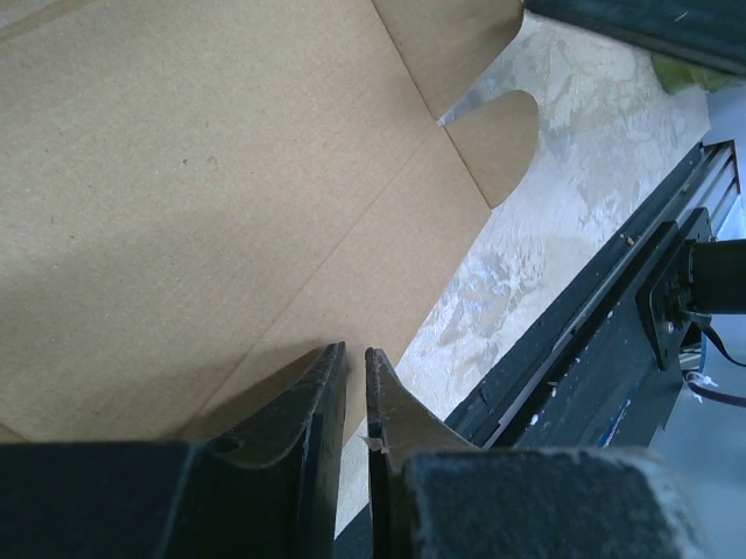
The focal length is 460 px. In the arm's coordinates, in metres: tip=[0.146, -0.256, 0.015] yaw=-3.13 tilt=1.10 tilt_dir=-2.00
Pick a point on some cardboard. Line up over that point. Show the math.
Cardboard: pixel (237, 192)
Where the gripper would land: (355, 358)
Error right in the image ≈ -0.039 m
Error up in the image ≈ 0.048 m
Image right, in the arm's axes = (cos(yaw), sin(yaw)) = (cos(-3.13), sin(-3.13)) = (-1.000, -0.012)
Image up, in the arm's axes = (-sin(yaw), cos(yaw)) = (0.012, -1.000)
Move = error right * image right + error up * image up = -0.039 * (-1.000, -0.012) + 0.048 * (0.012, -1.000) = (0.040, -0.048) m
Target = tip + move = (0.146, -0.256) + (0.040, -0.048) = (0.186, -0.304) m
Length of the move = sqrt(0.040^2 + (-0.048)^2) = 0.062 m
Lined up already (within 0.02 m)? 0.062 >= 0.02, so no
